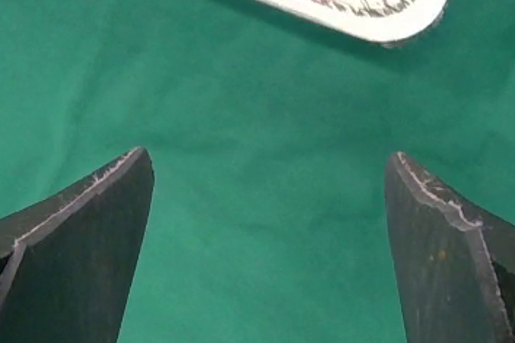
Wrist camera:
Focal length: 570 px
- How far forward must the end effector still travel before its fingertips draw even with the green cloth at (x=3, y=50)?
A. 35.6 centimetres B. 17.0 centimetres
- B. 17.0 centimetres
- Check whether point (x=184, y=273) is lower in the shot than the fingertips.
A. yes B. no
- A. yes
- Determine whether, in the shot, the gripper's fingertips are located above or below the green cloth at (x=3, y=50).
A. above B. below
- B. below
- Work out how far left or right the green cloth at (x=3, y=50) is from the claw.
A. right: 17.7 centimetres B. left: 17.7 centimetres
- B. left: 17.7 centimetres
